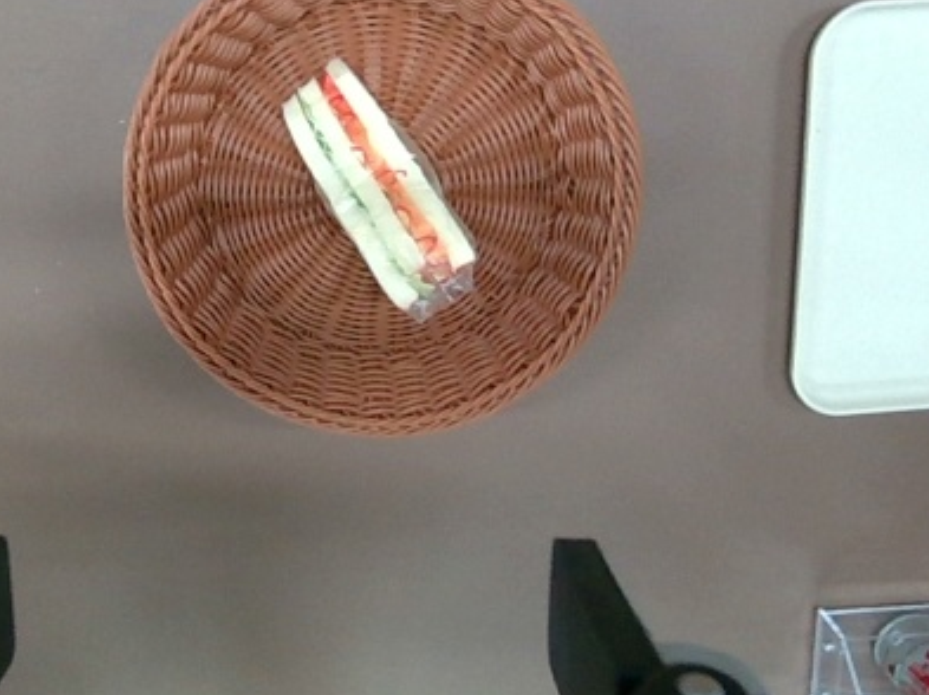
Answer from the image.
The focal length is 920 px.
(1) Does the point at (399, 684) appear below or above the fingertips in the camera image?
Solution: The point at (399, 684) appears below the fingertips in the camera image.
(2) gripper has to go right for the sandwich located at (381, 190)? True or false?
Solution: true
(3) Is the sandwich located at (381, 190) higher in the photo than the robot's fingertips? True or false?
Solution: True.
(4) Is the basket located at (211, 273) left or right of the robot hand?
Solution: Should be left.
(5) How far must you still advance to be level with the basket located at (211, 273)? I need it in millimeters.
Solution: It's 405 millimeters.
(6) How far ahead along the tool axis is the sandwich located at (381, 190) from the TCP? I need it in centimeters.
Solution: The sandwich located at (381, 190) is 32.4 centimeters ahead.
